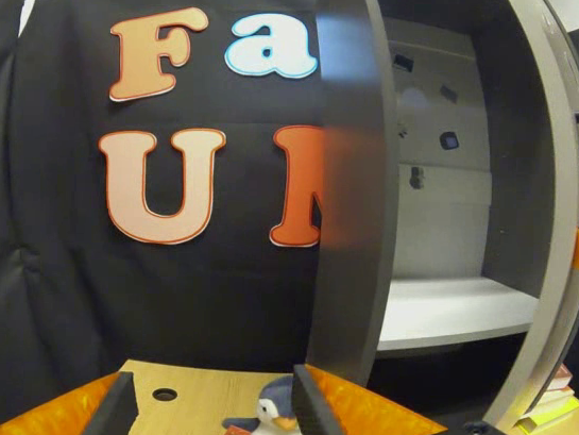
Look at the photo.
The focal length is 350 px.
<question>which one is more distant the surface at (49, 89) or the shelf located at (444, 313)</question>
<answer>The surface at (49, 89), I'd say.</answer>
<question>I'd like to know the distance between the cabinet located at (359, 185) and the surface at (49, 89). In millimetres, please.</question>
<answer>870 millimetres or so.</answer>
<question>Identify the one closer to the camera: the cabinet located at (359, 185) or the surface at (283, 196).</question>
<answer>The cabinet located at (359, 185) sits closer.</answer>
<question>Let me know the depth of the surface at (307, 126). In millimetres, please.</question>
<answer>That's 794 millimetres.</answer>
